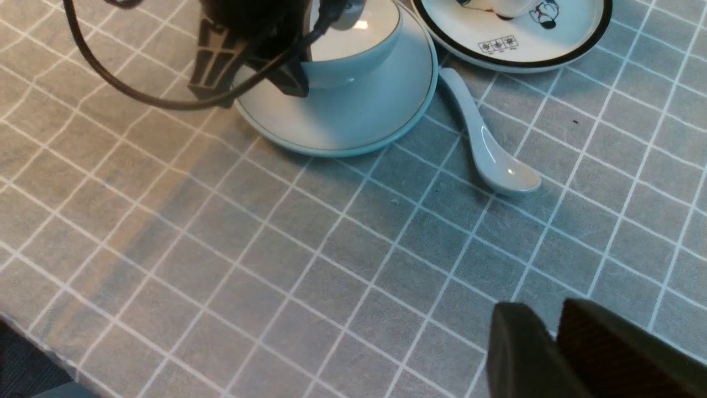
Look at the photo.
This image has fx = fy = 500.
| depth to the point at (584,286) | 38.8 cm. |
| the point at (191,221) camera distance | 39.4 cm. |
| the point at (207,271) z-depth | 38.0 cm. |
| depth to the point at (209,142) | 42.1 cm. |
